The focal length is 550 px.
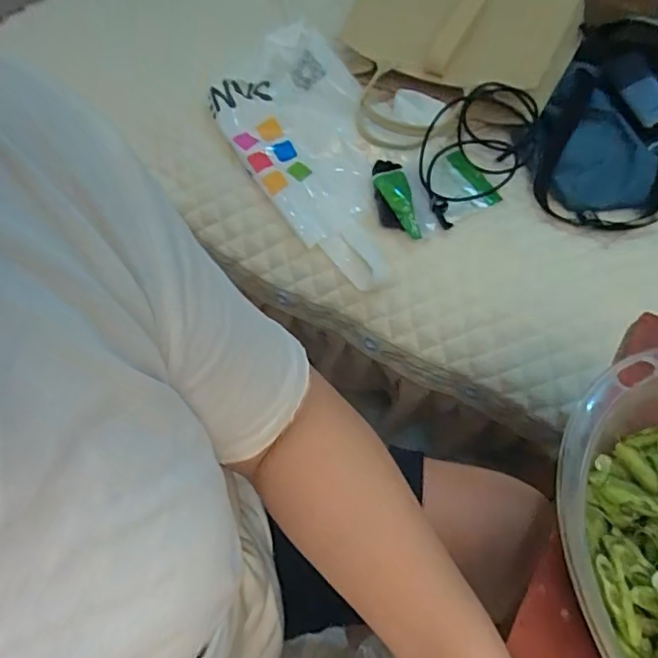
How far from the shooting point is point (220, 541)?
27.4 cm

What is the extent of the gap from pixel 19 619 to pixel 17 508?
4.1 centimetres

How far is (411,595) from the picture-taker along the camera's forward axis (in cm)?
29.8

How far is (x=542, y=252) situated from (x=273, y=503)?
0.575 meters

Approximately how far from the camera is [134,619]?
0.737 feet

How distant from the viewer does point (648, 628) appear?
11.91 inches

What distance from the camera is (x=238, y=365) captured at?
0.283m

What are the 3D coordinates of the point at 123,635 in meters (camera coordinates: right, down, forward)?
(-0.082, 0.123, 0.222)

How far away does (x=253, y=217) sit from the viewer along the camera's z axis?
2.571ft

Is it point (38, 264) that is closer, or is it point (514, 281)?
point (38, 264)

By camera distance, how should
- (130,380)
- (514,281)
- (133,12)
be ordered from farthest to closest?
(133,12) > (514,281) > (130,380)

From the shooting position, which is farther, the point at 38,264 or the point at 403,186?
the point at 403,186

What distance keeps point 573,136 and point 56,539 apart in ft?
2.655

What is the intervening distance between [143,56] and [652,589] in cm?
121.0

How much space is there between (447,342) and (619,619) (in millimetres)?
475

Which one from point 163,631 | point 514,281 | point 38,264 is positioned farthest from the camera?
point 514,281

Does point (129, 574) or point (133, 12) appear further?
point (133, 12)

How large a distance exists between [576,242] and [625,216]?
0.274ft

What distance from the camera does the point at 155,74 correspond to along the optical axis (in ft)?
3.653

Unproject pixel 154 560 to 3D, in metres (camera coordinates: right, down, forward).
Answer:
(-0.073, 0.096, 0.230)

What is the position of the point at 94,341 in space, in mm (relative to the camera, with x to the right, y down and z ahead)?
(-84, 5, 198)

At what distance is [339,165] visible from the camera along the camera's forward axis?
794mm

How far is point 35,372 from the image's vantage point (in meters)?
0.184
